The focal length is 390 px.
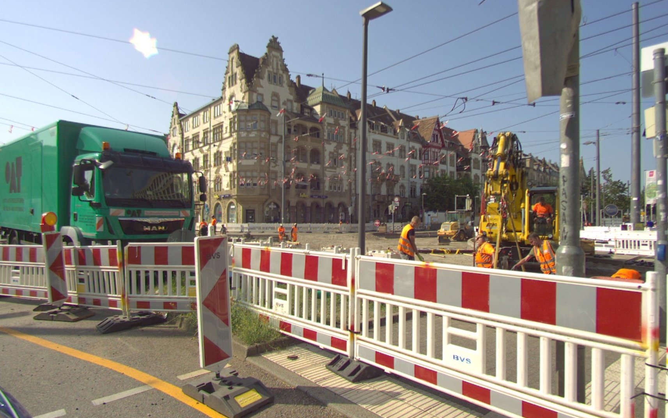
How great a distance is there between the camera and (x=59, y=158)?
8373mm

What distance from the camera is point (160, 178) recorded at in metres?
9.88

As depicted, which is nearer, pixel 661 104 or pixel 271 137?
pixel 661 104

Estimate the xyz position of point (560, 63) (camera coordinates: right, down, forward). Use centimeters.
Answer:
(122, -76, 216)

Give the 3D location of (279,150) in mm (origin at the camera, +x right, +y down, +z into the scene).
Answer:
(-7525, -7629, 52564)

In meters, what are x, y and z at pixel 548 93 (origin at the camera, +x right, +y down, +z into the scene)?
(1.21, -0.64, 2.25)

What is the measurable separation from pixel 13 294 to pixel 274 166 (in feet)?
150

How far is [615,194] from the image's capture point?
34706 millimetres

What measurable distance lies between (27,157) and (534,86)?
11785 mm

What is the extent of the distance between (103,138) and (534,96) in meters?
8.52

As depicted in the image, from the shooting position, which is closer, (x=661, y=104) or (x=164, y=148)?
(x=661, y=104)

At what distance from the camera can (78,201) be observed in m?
8.07

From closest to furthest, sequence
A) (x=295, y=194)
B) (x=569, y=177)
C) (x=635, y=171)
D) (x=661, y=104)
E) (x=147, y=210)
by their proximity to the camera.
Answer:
(x=569, y=177)
(x=661, y=104)
(x=147, y=210)
(x=635, y=171)
(x=295, y=194)

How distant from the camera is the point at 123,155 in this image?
787 cm

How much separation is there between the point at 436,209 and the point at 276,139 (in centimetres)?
3109

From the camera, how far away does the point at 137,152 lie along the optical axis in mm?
9645

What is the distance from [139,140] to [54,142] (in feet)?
5.84

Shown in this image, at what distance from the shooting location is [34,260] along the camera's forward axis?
6.71m

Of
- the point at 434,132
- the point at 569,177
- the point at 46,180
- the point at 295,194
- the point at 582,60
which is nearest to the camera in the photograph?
the point at 582,60

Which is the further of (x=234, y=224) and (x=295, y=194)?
(x=295, y=194)

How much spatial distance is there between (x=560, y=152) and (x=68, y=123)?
9.61 metres

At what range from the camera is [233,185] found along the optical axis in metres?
50.0

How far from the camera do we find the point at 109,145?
8.07m
